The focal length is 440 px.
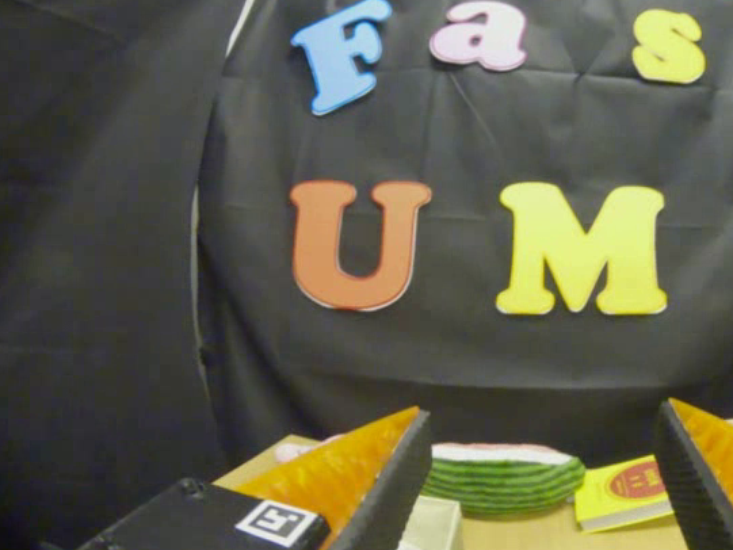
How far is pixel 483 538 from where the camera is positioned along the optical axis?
0.538 m

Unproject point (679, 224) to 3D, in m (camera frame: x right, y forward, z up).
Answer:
(0.629, 0.718, 0.115)

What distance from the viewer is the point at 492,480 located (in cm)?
55.4

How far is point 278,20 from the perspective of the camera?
3.622 ft

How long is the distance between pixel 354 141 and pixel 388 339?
503 mm

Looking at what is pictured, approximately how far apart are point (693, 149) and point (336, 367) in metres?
0.957

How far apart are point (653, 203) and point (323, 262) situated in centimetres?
72.1

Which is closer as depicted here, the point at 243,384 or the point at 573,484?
the point at 573,484

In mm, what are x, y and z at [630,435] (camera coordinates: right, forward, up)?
(511, 737, -410)

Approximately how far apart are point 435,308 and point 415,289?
2.37 inches

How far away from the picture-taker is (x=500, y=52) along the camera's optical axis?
2.843 feet

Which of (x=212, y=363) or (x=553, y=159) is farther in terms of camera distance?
(x=212, y=363)

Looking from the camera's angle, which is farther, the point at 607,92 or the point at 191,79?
the point at 191,79

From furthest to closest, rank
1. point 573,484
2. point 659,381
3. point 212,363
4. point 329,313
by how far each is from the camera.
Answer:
point 212,363 > point 329,313 > point 659,381 > point 573,484

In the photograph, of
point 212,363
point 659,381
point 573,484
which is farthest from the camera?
point 212,363

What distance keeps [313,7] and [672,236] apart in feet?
3.997

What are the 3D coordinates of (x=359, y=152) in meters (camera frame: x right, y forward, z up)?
(-0.028, 0.957, 0.310)

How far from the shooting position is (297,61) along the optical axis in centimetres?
105.4

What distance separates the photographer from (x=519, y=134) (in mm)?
842

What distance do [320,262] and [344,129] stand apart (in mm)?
351

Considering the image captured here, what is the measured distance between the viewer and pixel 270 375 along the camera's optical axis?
3.310 ft

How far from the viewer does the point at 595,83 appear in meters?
0.784

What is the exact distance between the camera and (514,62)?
85.3 cm
